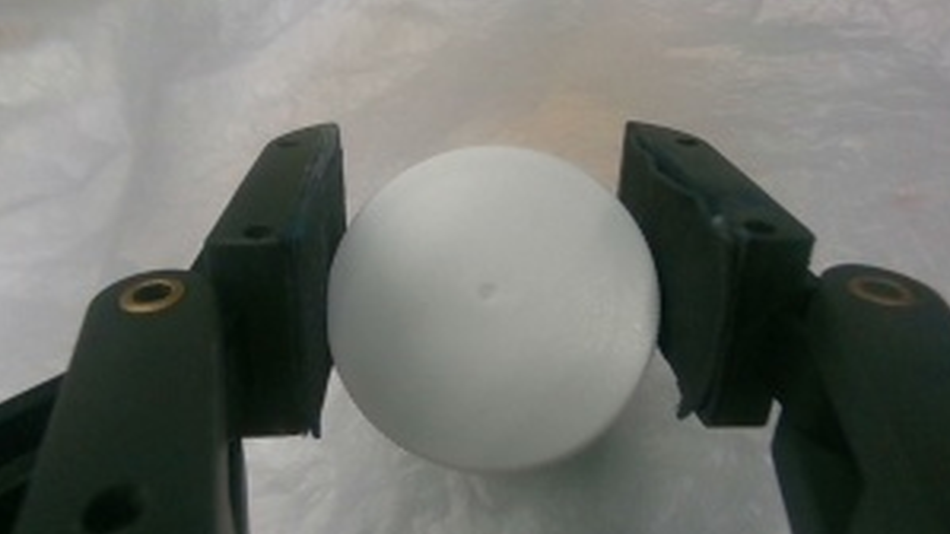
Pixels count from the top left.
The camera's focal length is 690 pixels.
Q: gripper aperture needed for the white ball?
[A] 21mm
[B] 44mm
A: B
